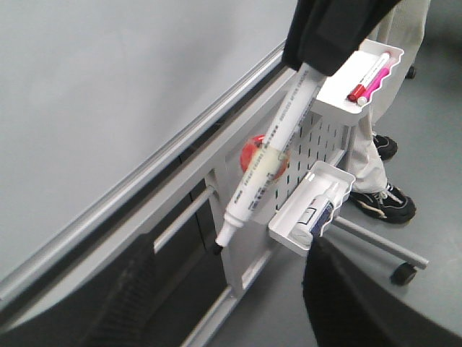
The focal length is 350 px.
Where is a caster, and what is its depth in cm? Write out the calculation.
Pixel: (405, 272)
Edges: (394, 283), (412, 265)
Apparent size = √((412 - 394)² + (283 - 265)²) = 25 px
Actual size ≈ 7.7 cm
Depth = focal length × actual size / apparent size = 350 × 7.7 / 25 = 107.8 cm
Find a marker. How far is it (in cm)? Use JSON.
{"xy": [366, 79], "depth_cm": 57.7}
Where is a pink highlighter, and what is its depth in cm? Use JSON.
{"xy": [384, 72], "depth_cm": 58.6}
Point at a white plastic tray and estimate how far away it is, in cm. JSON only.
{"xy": [328, 173], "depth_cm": 72.2}
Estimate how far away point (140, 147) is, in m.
0.28
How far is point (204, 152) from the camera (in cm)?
36.6
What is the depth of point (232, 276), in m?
0.58
